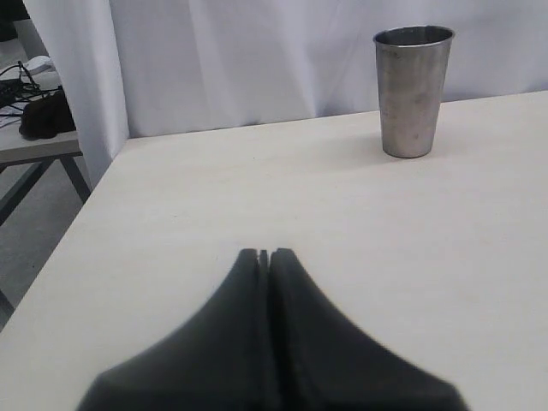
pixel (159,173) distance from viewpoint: 23.1 inches.
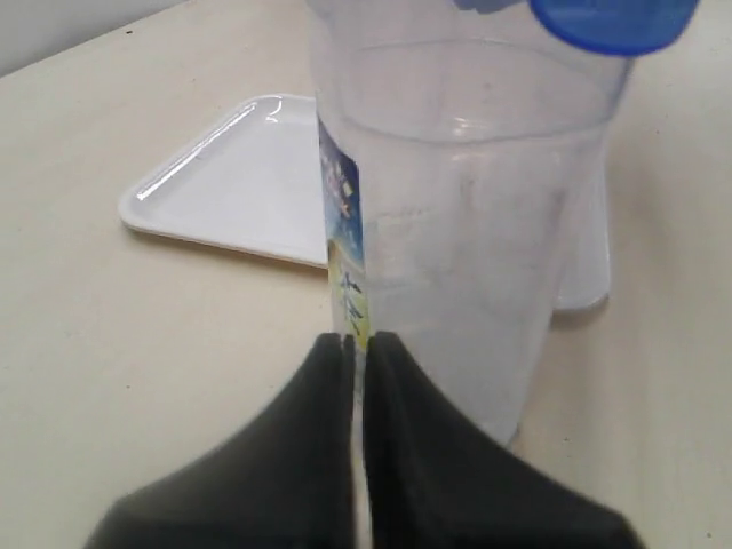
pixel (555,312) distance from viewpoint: 10.1 inches.
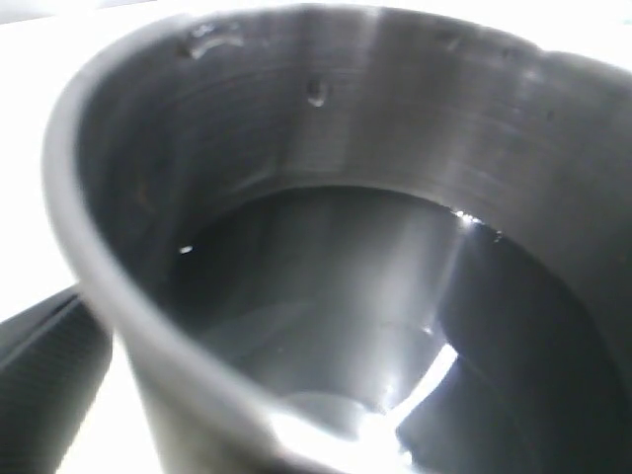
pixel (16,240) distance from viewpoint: 8.7 inches.
